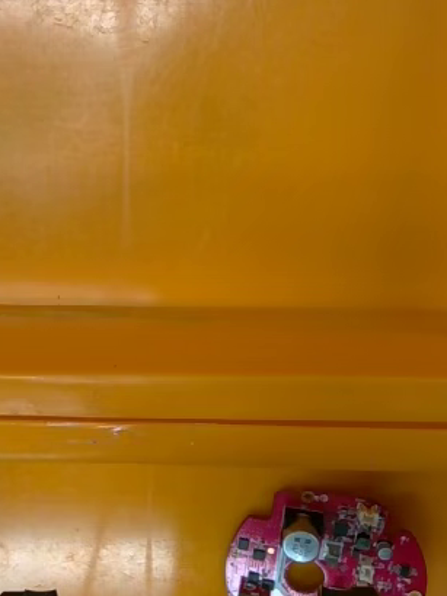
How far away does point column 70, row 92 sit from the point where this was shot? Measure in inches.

Depth: 8.5 in.

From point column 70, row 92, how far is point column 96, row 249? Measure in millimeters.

Roughly 59 mm in a straight line.

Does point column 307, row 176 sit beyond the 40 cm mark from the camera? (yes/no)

No.

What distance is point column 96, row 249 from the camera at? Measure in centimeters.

Its depth is about 23.0 cm.

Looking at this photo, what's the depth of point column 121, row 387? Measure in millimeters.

Its depth is about 176 mm.

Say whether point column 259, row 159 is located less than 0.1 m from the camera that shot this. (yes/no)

No.

